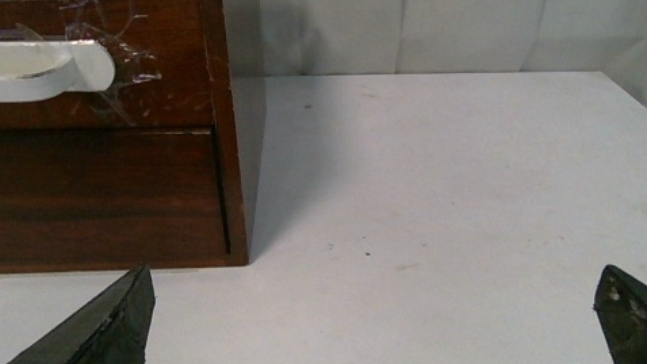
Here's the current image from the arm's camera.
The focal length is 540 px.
The Euclidean distance from the gripper fingertips to the drawer near (107, 198) is 0.293 metres.
